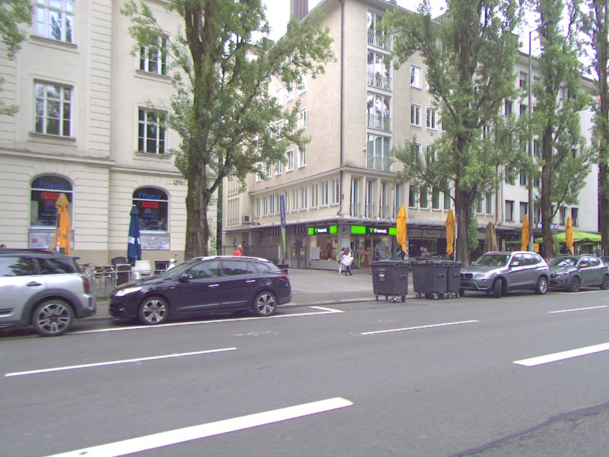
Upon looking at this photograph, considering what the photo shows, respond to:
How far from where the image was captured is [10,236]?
58.0 feet

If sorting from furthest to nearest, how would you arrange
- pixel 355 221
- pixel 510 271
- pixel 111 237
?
pixel 355 221 → pixel 111 237 → pixel 510 271

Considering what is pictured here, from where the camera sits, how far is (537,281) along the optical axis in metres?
17.3

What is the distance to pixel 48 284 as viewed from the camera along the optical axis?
800 centimetres

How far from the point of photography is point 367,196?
30163 millimetres

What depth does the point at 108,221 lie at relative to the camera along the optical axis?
20996 mm

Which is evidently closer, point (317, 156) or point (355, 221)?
point (355, 221)

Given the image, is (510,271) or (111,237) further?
(111,237)

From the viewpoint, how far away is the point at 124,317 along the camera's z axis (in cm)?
981

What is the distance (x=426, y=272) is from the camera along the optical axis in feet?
49.8

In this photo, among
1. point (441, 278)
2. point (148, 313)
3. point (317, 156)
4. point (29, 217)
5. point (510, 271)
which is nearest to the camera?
point (148, 313)

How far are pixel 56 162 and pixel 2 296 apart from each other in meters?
12.9

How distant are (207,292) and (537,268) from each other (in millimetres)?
13510

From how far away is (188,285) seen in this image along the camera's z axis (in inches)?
383

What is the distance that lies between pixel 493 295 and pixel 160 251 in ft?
52.1

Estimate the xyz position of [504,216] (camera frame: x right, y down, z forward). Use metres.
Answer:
(17.29, -0.99, 37.30)

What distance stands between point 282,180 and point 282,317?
25.2 metres

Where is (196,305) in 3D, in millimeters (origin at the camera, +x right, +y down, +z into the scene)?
(-2496, 1697, 9792)

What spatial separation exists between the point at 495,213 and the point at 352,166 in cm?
1568

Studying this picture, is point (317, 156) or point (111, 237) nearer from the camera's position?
point (111, 237)

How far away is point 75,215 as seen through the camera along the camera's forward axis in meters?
19.0

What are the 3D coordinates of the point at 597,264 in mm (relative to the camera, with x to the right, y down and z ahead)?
(13183, 1547, 19431)

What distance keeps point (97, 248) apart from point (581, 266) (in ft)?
70.4
